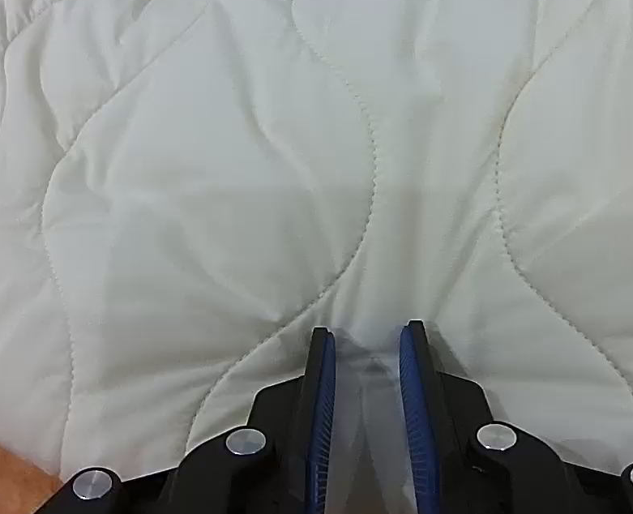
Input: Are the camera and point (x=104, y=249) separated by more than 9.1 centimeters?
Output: Yes
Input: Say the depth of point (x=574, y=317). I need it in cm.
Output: It's 10 centimeters away.
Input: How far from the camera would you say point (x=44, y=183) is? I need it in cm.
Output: 15 centimeters, roughly.
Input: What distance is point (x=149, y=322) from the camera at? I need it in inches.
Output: Roughly 5 inches from the viewpoint.
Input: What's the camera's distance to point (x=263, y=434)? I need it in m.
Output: 0.08 meters from the camera.
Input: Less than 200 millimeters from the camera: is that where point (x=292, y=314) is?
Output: Yes
